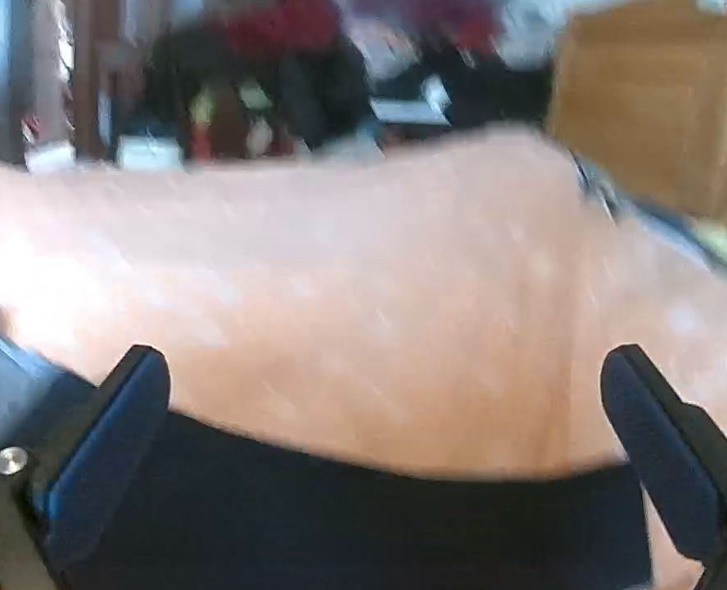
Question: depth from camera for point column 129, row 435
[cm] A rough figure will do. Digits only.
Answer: 9

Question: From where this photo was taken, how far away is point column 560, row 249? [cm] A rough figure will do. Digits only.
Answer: 53

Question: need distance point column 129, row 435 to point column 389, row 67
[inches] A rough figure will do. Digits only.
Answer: 61

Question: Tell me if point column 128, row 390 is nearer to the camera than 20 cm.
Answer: yes

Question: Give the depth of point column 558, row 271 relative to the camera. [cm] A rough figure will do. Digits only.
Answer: 50

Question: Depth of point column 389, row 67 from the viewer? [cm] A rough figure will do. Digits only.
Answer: 145

